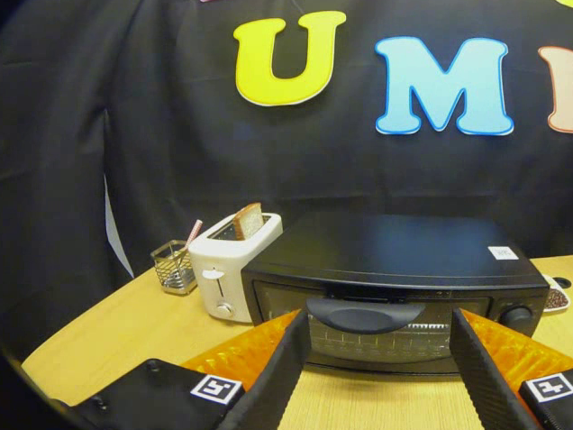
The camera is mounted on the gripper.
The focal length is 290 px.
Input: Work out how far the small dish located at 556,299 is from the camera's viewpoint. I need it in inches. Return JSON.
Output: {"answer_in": 13.2}
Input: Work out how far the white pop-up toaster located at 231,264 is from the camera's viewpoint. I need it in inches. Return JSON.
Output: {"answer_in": 18.0}
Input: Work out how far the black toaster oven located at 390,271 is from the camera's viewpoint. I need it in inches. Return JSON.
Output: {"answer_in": 11.6}
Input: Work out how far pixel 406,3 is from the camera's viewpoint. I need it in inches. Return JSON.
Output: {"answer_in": 23.5}
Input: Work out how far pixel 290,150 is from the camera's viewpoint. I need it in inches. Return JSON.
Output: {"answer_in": 31.9}
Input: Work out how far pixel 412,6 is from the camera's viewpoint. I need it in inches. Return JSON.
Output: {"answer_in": 23.4}
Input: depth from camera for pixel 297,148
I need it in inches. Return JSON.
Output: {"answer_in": 31.6}
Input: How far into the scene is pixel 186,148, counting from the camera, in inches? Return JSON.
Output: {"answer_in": 35.9}
